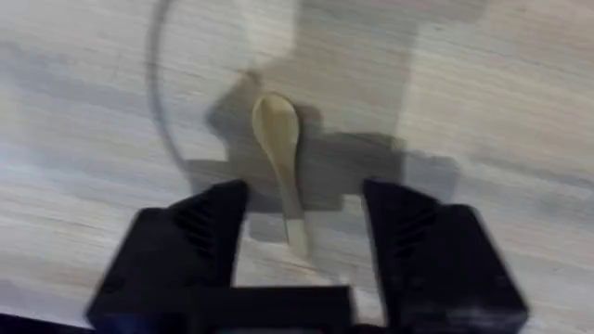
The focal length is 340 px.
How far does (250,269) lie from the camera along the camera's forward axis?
0.242 meters

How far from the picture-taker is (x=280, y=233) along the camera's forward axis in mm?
225

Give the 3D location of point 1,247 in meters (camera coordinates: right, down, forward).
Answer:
(-0.208, 0.059, 0.236)

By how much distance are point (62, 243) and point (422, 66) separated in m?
0.256

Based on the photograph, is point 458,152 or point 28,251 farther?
point 28,251

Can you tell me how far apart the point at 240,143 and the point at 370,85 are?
0.078 meters

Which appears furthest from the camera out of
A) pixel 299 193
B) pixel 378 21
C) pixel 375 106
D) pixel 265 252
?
pixel 265 252

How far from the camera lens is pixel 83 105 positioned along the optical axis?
7.26 inches

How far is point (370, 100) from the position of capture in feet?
0.591

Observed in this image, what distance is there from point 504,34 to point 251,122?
5.24 inches

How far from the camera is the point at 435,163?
19.8 cm

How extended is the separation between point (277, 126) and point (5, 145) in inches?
6.31

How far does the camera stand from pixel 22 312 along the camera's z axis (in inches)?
10.59

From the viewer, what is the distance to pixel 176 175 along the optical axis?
20.5 centimetres

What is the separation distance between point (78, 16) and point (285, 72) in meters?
0.102

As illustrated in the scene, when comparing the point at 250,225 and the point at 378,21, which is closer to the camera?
the point at 378,21

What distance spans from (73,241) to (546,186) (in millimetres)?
307

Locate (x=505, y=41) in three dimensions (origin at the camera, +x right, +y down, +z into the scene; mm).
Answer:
(99, -59, 164)

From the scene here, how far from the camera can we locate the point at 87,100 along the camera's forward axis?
18.3cm

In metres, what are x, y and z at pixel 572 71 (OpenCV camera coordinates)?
(0.137, -0.045, 0.171)

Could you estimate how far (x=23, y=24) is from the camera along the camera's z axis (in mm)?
165

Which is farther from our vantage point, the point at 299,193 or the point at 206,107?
the point at 299,193

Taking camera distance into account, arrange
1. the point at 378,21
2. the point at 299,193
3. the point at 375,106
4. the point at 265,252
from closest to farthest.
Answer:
the point at 378,21 < the point at 375,106 < the point at 299,193 < the point at 265,252
